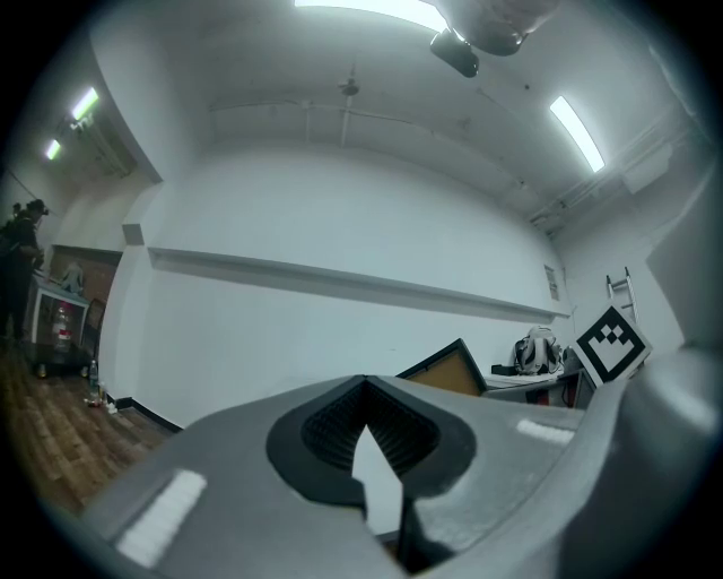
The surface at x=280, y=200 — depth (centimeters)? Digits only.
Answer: 114.2
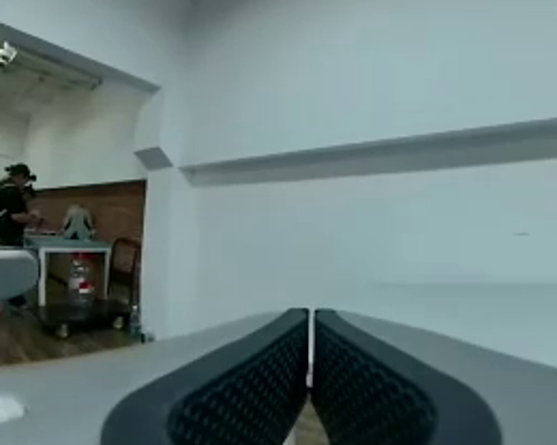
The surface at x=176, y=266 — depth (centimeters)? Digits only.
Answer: 234.7
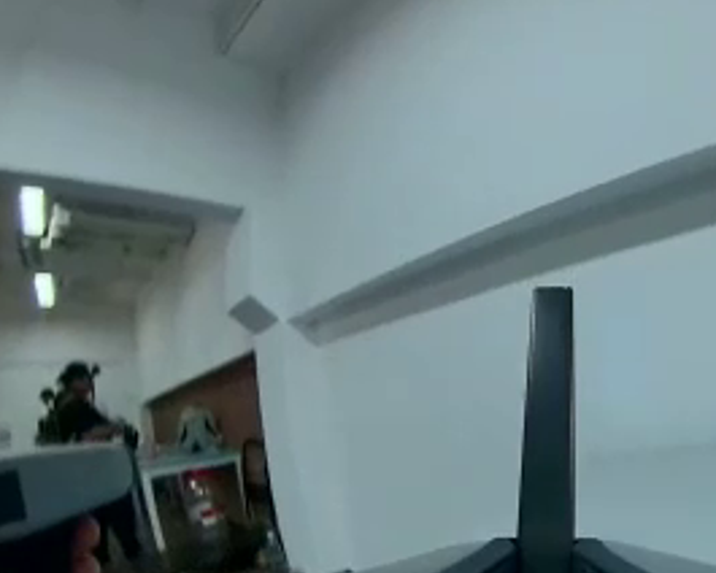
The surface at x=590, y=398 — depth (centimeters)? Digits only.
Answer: 95.2
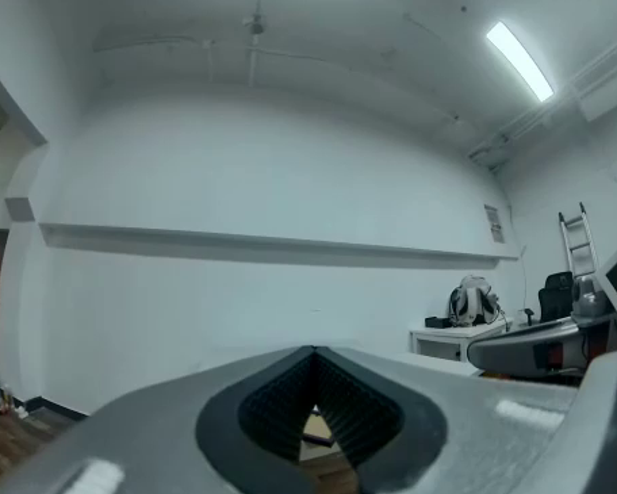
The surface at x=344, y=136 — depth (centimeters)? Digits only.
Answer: 167.9
